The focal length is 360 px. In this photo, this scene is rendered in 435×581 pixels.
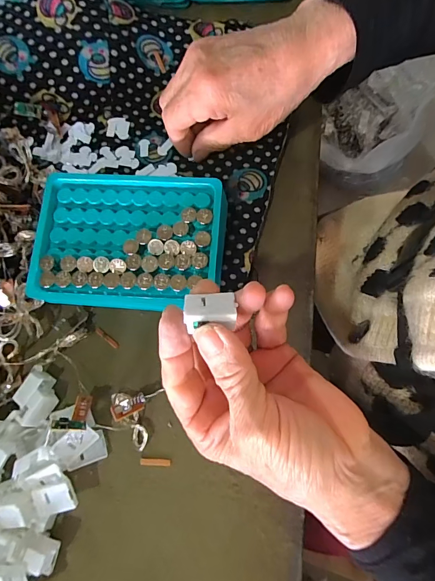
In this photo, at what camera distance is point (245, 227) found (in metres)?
0.285

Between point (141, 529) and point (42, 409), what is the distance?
10.9 cm

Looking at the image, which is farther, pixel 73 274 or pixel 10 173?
pixel 10 173

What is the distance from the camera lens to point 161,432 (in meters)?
0.263

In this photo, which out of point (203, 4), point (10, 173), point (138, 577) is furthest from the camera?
point (203, 4)

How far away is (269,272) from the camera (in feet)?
0.917

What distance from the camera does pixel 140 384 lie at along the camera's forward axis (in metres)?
0.272

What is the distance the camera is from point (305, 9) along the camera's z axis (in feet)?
0.760

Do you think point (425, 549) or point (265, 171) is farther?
point (265, 171)

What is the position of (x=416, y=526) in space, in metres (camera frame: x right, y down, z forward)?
(0.101, 0.119, 0.179)

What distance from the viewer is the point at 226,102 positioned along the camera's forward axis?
23.0cm

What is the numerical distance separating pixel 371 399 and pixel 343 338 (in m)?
0.052

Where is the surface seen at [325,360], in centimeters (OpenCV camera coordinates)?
(14.2, 9.2, 46.7)

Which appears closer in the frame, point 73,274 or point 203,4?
point 73,274

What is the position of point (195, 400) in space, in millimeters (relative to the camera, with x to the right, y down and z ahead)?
(-12, 60, 196)

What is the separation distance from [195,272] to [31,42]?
0.241m

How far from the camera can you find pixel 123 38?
11.99 inches

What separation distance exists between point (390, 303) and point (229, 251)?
0.131 m

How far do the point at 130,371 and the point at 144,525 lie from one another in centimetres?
10.5

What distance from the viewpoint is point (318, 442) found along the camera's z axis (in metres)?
0.170

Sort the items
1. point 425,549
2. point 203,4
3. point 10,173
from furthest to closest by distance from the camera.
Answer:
point 203,4 > point 10,173 > point 425,549

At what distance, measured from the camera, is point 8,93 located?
0.305 metres

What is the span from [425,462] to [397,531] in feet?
0.313
